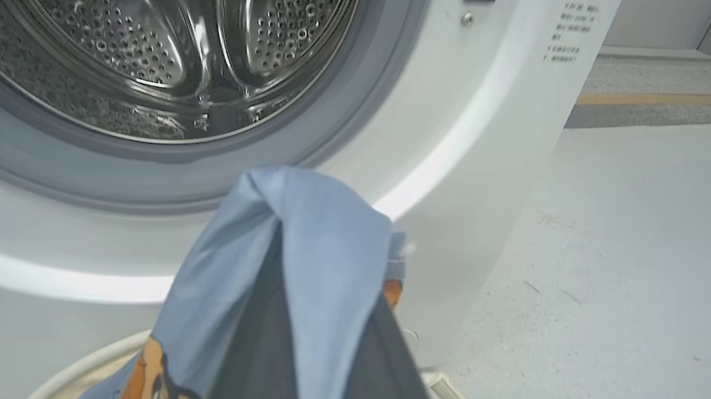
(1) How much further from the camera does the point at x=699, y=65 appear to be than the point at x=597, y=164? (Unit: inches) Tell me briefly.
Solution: About 15.8 in.
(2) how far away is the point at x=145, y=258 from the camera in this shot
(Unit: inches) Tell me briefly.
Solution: Roughly 12.1 in.
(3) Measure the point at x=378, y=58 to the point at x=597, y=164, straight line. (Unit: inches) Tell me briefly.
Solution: ~38.3 in
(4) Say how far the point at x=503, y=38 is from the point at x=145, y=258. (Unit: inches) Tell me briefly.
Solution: Looks like 12.5 in.
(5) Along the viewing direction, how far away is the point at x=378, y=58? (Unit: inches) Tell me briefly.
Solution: I'd estimate 9.6 in.
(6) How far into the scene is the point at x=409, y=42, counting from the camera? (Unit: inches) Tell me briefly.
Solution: Close to 9.5 in.
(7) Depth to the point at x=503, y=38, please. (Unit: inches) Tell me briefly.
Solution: The point at x=503, y=38 sits about 10.1 in away.
